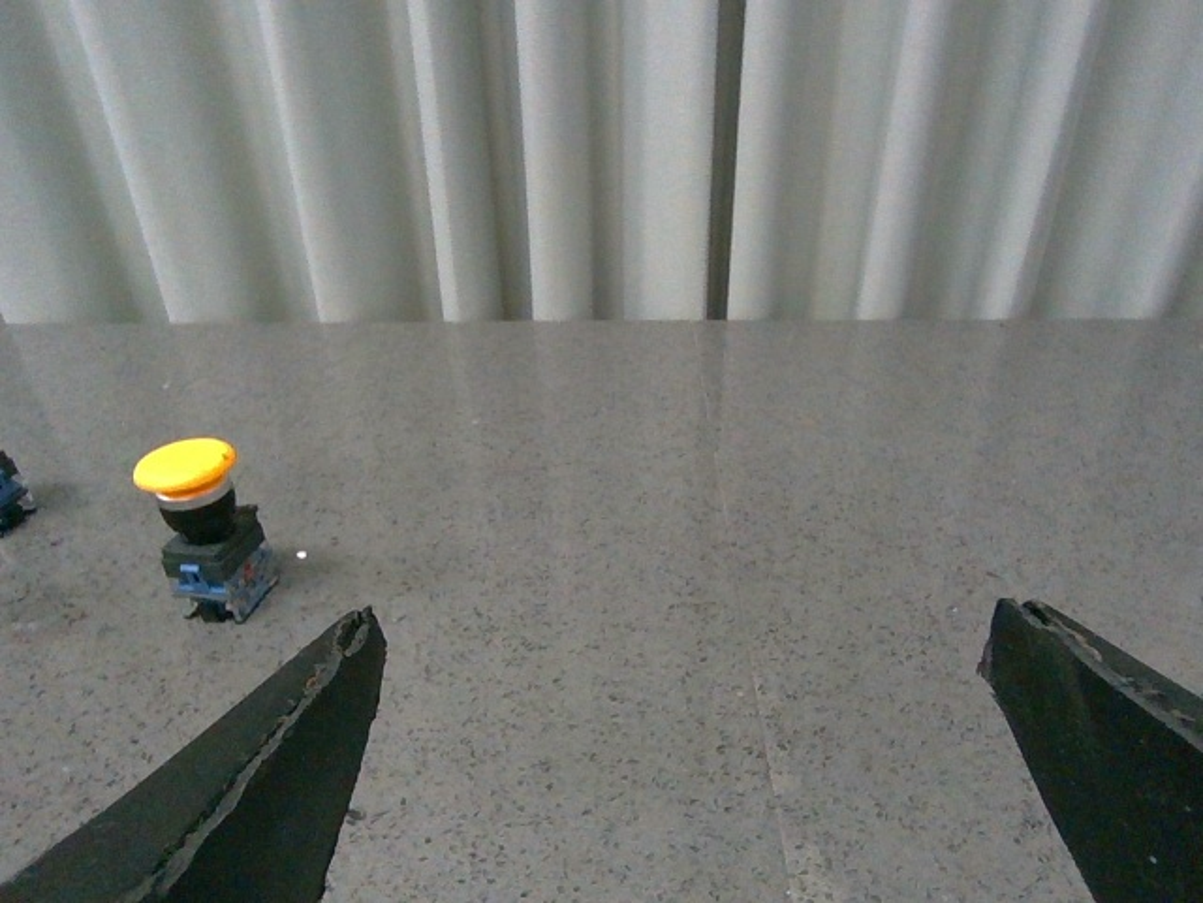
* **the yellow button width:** 3.7 centimetres.
